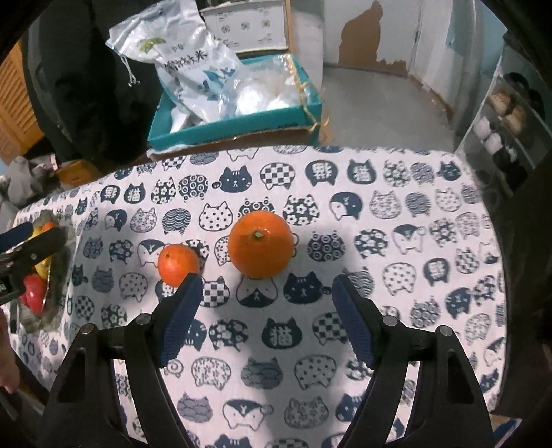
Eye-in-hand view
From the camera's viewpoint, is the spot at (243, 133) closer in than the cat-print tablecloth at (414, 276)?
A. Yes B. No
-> B.
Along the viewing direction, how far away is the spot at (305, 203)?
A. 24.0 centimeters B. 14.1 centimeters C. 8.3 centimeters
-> A.
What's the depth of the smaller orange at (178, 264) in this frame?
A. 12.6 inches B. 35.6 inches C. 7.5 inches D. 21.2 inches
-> C.
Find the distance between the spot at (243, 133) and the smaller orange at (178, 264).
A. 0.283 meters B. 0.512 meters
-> A.
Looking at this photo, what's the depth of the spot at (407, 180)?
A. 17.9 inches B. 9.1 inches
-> B.
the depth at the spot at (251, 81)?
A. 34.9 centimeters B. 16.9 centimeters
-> A.
